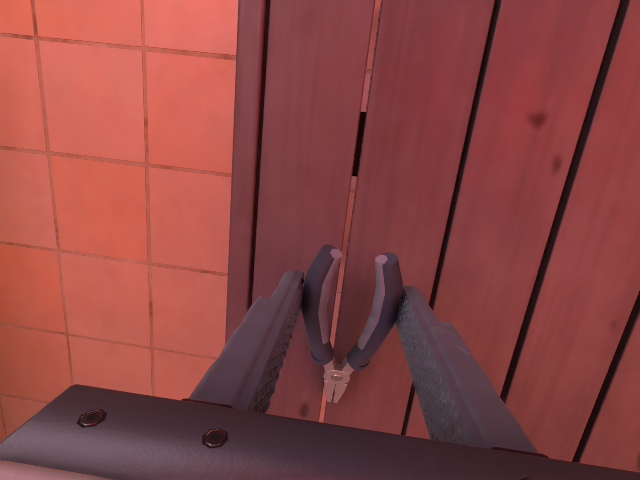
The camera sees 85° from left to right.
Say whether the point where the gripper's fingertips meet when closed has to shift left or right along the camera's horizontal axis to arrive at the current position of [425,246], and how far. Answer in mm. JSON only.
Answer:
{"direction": "right", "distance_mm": 56}

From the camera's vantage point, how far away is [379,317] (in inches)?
7.60

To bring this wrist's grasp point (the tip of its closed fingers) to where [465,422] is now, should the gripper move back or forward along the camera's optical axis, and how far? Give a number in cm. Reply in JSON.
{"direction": "back", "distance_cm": 11.1}

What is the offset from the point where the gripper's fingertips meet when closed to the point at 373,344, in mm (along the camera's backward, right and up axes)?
(-4, 14, -29)

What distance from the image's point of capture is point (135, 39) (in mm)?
906

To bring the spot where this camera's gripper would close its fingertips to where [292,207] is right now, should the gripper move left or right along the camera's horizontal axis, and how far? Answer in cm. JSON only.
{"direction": "left", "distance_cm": 3.7}

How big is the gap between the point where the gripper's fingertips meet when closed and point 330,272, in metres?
0.035

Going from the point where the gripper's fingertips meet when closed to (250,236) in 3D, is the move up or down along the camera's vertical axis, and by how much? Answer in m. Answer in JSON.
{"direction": "up", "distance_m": 0.036}

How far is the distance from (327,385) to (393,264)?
13.1cm

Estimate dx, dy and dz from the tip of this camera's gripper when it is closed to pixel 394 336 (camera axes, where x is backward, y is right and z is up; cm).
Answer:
(-5.8, 3.8, -3.9)

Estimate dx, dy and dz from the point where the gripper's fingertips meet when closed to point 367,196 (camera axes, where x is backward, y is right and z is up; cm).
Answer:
(-3.2, 1.5, 6.3)

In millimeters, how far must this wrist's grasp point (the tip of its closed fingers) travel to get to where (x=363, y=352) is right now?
39

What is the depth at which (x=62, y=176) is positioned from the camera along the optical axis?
3.376 ft

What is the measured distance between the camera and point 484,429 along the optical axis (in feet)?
0.298

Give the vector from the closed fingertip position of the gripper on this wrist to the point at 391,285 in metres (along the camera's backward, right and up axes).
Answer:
(0.029, 0.018, 0.011)

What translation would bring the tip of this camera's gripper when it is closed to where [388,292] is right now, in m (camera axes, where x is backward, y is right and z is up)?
(0.026, 0.017, 0.007)

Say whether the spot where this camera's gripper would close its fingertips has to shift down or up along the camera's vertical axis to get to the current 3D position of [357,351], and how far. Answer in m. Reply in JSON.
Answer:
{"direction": "down", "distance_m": 0.037}

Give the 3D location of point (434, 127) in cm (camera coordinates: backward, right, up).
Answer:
(-22.1, 7.3, 7.1)
